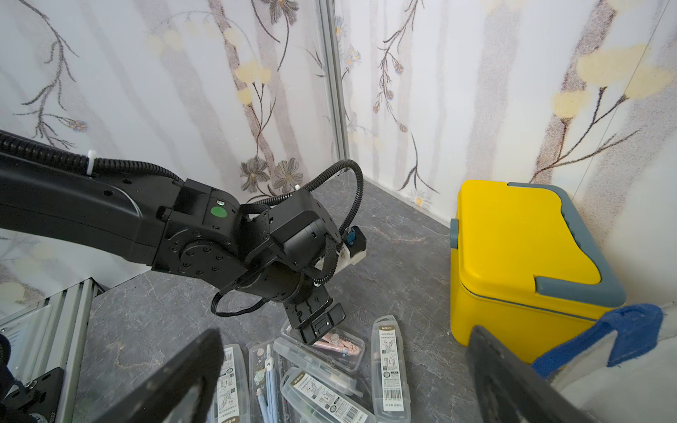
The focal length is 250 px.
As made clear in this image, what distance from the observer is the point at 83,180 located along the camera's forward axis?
0.604 ft

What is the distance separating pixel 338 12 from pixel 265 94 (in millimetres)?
271

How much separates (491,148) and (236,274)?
1.571ft

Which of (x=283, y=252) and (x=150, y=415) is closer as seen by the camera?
(x=150, y=415)

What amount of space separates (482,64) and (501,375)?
1.599 feet

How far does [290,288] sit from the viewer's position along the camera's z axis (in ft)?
0.985

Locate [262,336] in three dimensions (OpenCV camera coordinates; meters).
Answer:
(-0.133, 0.204, 0.436)

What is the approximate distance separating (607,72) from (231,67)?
2.207 feet

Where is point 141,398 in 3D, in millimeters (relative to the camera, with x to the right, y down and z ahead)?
(-54, 48, 69)

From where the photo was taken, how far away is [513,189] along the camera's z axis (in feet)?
1.318

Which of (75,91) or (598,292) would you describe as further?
(75,91)

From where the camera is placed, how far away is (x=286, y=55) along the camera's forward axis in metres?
0.632

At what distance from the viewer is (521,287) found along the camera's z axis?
0.281 m

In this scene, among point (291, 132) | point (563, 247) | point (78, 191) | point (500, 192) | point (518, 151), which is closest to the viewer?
point (78, 191)

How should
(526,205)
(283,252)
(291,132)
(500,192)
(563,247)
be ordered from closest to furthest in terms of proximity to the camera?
(283,252) < (563,247) < (526,205) < (500,192) < (291,132)

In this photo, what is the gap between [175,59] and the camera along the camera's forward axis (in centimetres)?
51.2

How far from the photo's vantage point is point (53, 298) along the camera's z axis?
1.843 ft

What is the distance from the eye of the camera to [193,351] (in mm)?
86

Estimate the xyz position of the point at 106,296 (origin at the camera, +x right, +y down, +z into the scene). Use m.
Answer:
(-0.519, 0.176, 0.555)

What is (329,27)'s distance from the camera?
0.644 metres

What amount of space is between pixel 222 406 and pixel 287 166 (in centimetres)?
57.4

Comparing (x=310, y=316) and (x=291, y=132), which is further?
(x=291, y=132)

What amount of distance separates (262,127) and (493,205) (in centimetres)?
57.8
